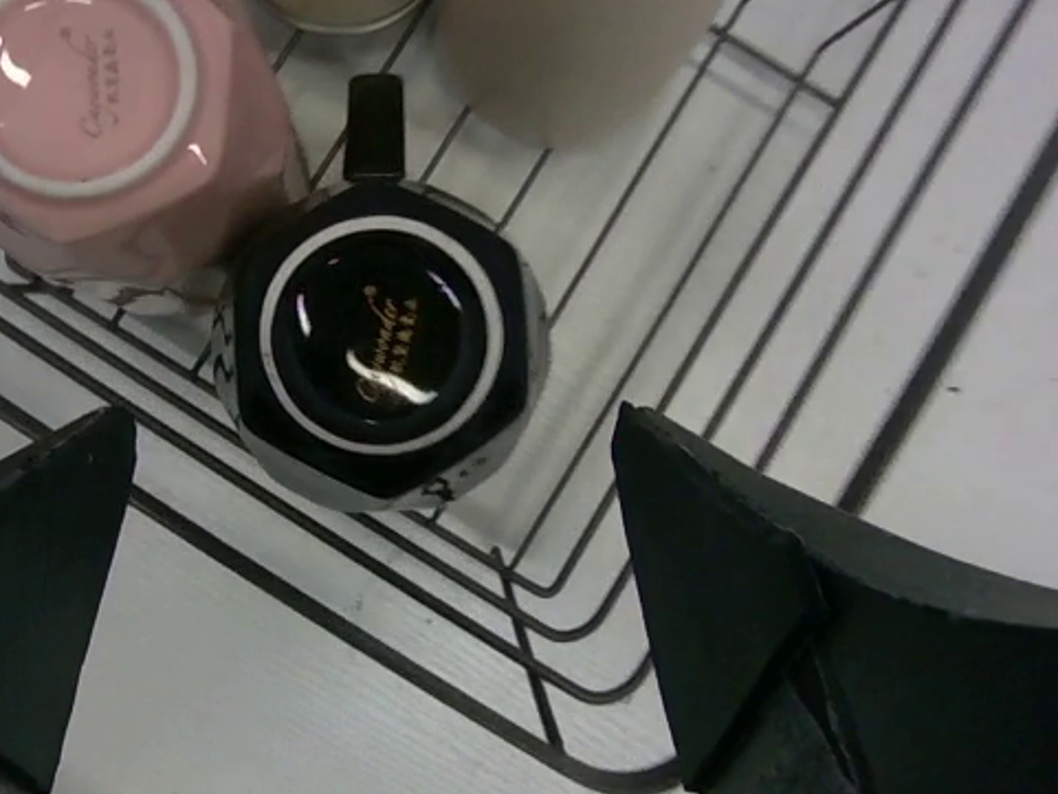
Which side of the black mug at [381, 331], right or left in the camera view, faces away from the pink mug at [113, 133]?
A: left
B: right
B
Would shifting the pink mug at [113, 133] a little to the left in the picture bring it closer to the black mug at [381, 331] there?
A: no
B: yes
A
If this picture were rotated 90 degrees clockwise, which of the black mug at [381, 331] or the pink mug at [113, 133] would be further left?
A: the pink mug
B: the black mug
B
